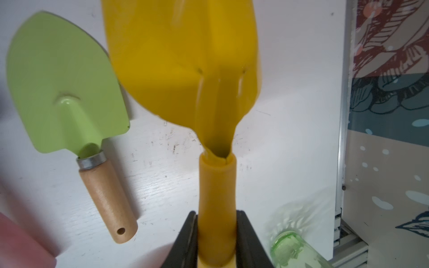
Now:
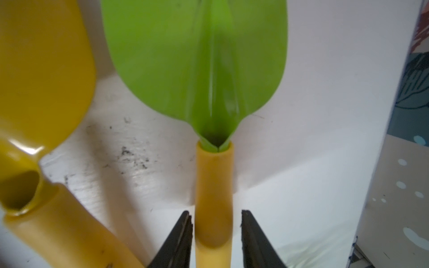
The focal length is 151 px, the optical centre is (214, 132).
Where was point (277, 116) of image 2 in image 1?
[275, 115]
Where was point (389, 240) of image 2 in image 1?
[365, 211]
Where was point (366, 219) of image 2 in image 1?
[348, 198]
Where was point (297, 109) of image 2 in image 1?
[286, 111]
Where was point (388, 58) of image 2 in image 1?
[331, 83]
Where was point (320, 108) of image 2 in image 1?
[298, 110]
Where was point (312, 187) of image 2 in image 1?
[300, 159]
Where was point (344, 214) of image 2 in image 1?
[324, 181]
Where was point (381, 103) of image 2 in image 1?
[332, 106]
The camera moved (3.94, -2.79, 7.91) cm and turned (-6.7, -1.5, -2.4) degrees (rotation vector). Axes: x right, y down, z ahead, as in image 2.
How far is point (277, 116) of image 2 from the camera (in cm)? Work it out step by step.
Same point in image 1: (275, 115)
Lens distortion: small
Without the rotation = (275, 115) rotated by (6.7, 1.5, 2.4) degrees = (282, 99)
Disparity in y = 99 - 116 = -17 px
Pixels from centre = 99 - 132 = -33 px
Depth = (focal length * move down - pixels from centre * move ahead) / disparity = (151 * (-2.79) - (-33) * 7.91) / (-17) = (-421.29 - (-261.03)) / (-17) = -160.26 / (-17) = 9.4 cm
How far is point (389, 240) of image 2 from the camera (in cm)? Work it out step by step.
Same point in image 1: (365, 211)
Lens distortion: small, but non-square pixels can throw off triangulation
Estimated depth ~ 21.9 cm
